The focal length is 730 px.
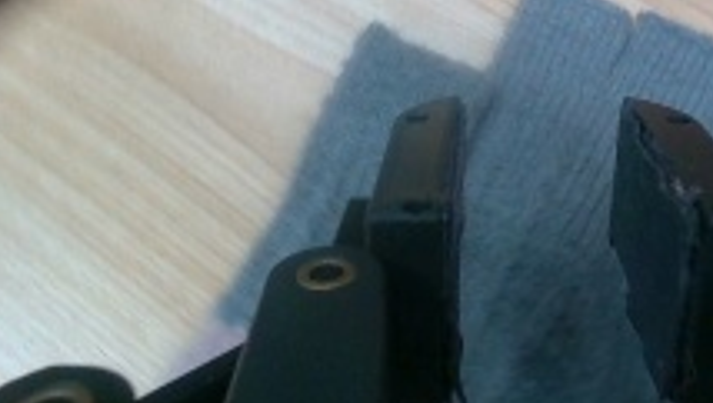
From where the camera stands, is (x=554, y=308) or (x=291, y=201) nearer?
(x=554, y=308)

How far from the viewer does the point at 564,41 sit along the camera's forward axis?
0.148m

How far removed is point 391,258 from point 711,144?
4.2cm

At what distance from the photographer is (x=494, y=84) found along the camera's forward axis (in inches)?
5.71

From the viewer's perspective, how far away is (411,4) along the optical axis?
16.5 cm

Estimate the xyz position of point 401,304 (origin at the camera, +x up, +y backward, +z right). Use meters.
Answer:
(-0.010, -0.074, 0.005)

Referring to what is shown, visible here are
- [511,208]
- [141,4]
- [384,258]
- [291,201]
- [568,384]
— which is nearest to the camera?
[384,258]

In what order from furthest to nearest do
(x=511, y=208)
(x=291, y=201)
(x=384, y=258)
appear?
(x=291, y=201)
(x=511, y=208)
(x=384, y=258)

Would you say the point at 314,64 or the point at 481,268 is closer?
the point at 481,268

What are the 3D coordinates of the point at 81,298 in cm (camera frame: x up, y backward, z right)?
(-1.8, -14.8, -5.1)

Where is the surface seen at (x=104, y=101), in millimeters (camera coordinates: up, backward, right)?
(22, -164, -53)

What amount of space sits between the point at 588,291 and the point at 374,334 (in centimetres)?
6.2

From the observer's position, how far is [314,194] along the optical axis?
148 millimetres

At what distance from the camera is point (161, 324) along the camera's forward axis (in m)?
0.145

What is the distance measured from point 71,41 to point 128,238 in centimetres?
5.1

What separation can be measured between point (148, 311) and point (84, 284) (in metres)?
0.014

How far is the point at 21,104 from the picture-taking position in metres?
0.166

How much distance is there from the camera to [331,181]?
147mm

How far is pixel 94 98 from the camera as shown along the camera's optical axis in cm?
16.5

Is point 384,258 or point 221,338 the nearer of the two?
point 384,258

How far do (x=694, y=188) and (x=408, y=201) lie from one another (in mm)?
30

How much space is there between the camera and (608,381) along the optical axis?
0.339ft
